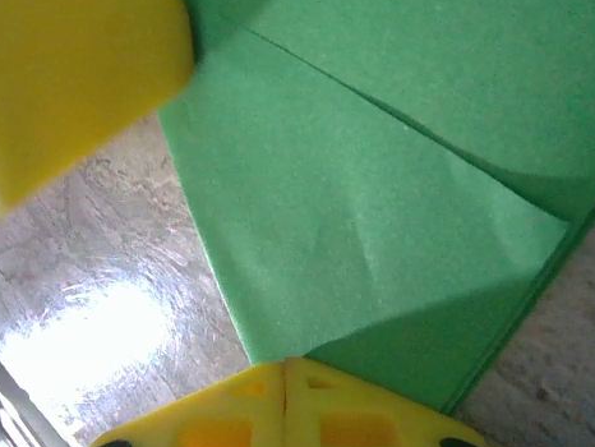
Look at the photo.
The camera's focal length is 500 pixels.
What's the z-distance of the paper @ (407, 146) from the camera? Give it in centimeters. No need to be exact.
around 6 centimeters
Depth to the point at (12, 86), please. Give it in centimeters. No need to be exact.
around 6 centimeters
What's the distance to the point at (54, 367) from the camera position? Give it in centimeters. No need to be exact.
around 20 centimeters
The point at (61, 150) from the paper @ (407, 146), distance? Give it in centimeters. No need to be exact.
around 5 centimeters
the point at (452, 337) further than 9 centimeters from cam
no
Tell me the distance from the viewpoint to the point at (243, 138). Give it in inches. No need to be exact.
around 3 inches
